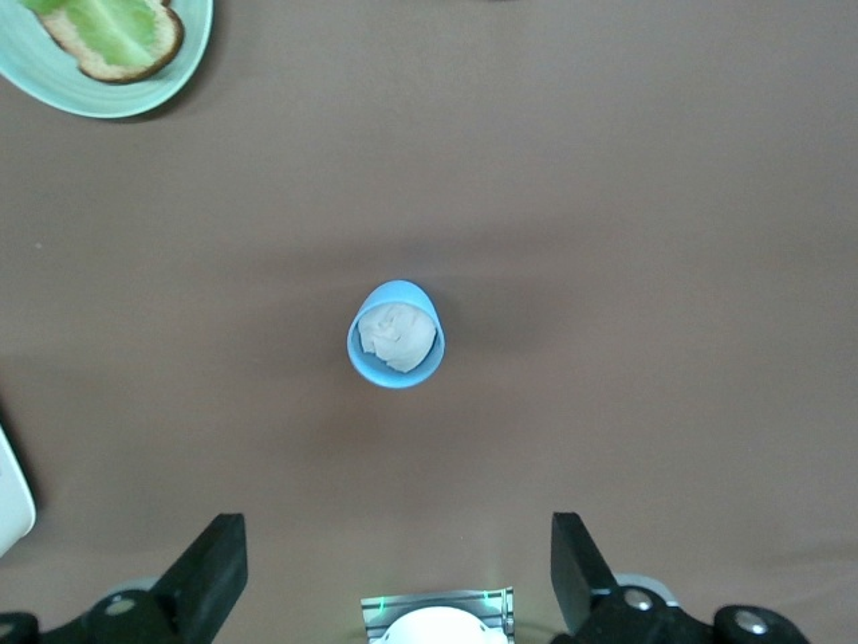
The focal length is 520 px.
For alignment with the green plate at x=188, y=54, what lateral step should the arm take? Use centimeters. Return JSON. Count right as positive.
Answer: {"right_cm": -19.2}
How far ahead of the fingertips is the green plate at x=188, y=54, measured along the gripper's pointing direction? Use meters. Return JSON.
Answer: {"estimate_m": 0.284}
